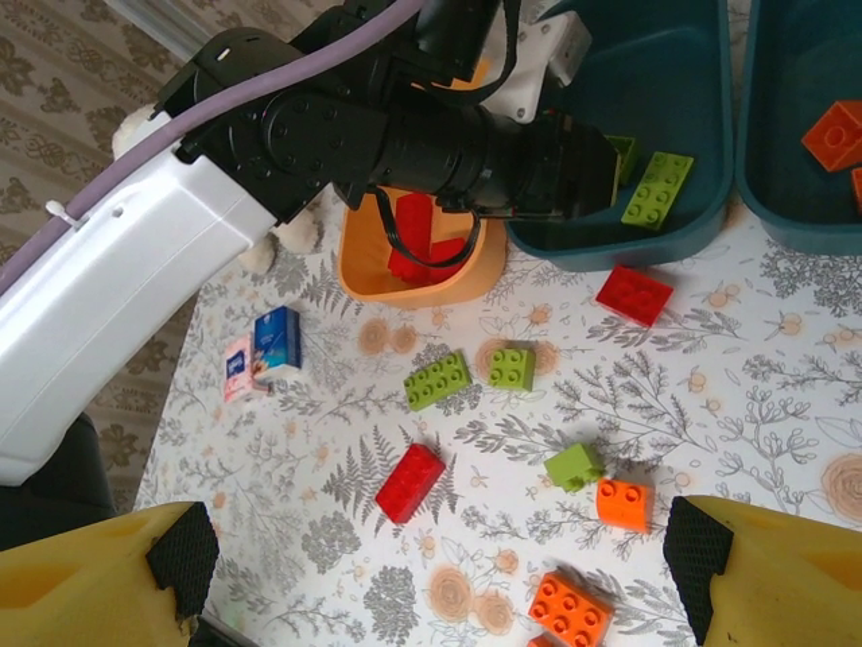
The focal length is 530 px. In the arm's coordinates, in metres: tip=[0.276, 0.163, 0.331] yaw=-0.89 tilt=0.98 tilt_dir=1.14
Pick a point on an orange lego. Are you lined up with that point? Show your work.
Orange lego: pixel (833, 140)
Where the gripper would land if lowered vertically: (708, 533)
Offset right in the picture: about 0.129 m
Offset up in the picture: about 0.238 m
Picture right, in the arm's axes = (cos(yaw), sin(yaw)) = (cos(-0.89), sin(-0.89)) = (0.629, -0.777)
Picture up, in the arm's axes = (-sin(yaw), cos(yaw)) = (0.777, 0.629)
Move = offset right * picture right + offset up * picture up = 0.129 * (0.629, -0.777) + 0.238 * (0.777, 0.629) = (0.266, 0.049) m
Goal = tip + move = (0.276, 0.163) + (0.266, 0.049) = (0.542, 0.212) m
Length of the move = sqrt(0.266^2 + 0.049^2) = 0.270 m
Lined up (within 0.02 m)? 0.270 >= 0.02, so no
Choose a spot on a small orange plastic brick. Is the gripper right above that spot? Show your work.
Small orange plastic brick: pixel (624, 504)
Where the gripper would land if lowered vertically: (708, 533)
Offset right in the picture: about -0.043 m
Offset up in the picture: about 0.020 m
Picture right, in the arm's axes = (cos(yaw), sin(yaw)) = (cos(-0.89), sin(-0.89)) = (0.629, -0.777)
Picture up, in the arm's axes = (-sin(yaw), cos(yaw)) = (0.777, 0.629)
Move = offset right * picture right + offset up * picture up = -0.043 * (0.629, -0.777) + 0.020 * (0.777, 0.629) = (-0.012, 0.046) m
Goal = tip + move = (0.276, 0.163) + (-0.012, 0.046) = (0.264, 0.209) m
Length of the move = sqrt((-0.012)^2 + 0.046^2) = 0.048 m
Lined up (within 0.02 m)? 0.048 >= 0.02, so no
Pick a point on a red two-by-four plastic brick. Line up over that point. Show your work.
Red two-by-four plastic brick: pixel (420, 468)
Where the gripper would land if lowered vertically: (708, 533)
Offset right in the picture: about -0.210 m
Offset up in the picture: about 0.059 m
Picture right, in the arm's axes = (cos(yaw), sin(yaw)) = (cos(-0.89), sin(-0.89)) = (0.629, -0.777)
Picture up, in the arm's axes = (-sin(yaw), cos(yaw)) = (0.777, 0.629)
Move = offset right * picture right + offset up * picture up = -0.210 * (0.629, -0.777) + 0.059 * (0.777, 0.629) = (-0.086, 0.200) m
Goal = tip + move = (0.276, 0.163) + (-0.086, 0.200) = (0.190, 0.363) m
Length of the move = sqrt((-0.086)^2 + 0.200^2) = 0.218 m
Lined up before moving (within 0.02 m)? 0.218 >= 0.02, so no
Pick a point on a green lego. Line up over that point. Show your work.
Green lego: pixel (445, 378)
Where the gripper would land if lowered vertically: (708, 533)
Offset right in the picture: about -0.188 m
Offset up in the picture: about 0.137 m
Picture right, in the arm's axes = (cos(yaw), sin(yaw)) = (cos(-0.89), sin(-0.89)) = (0.629, -0.777)
Picture up, in the arm's axes = (-sin(yaw), cos(yaw)) = (0.777, 0.629)
Move = offset right * picture right + offset up * picture up = -0.188 * (0.629, -0.777) + 0.137 * (0.777, 0.629) = (-0.012, 0.232) m
Goal = tip + move = (0.276, 0.163) + (-0.012, 0.232) = (0.264, 0.395) m
Length of the move = sqrt((-0.012)^2 + 0.232^2) = 0.232 m
Lined up before moving (within 0.02 m)? 0.232 >= 0.02, so no
